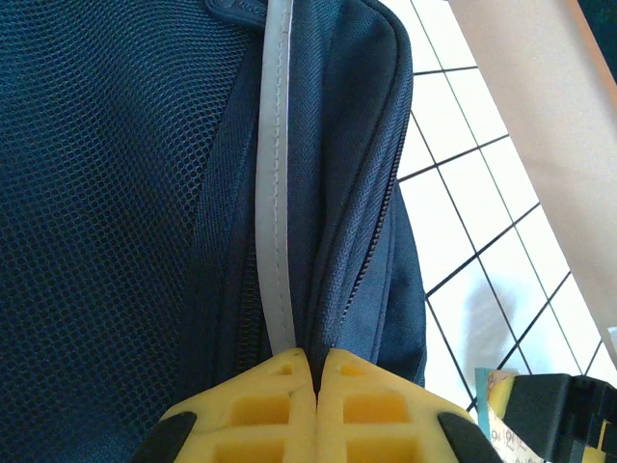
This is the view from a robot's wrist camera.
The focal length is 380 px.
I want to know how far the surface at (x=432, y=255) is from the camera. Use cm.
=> 34.6
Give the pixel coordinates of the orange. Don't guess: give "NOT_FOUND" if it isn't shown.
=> NOT_FOUND
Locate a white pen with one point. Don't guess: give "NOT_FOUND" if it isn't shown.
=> NOT_FOUND
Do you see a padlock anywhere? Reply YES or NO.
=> NO.
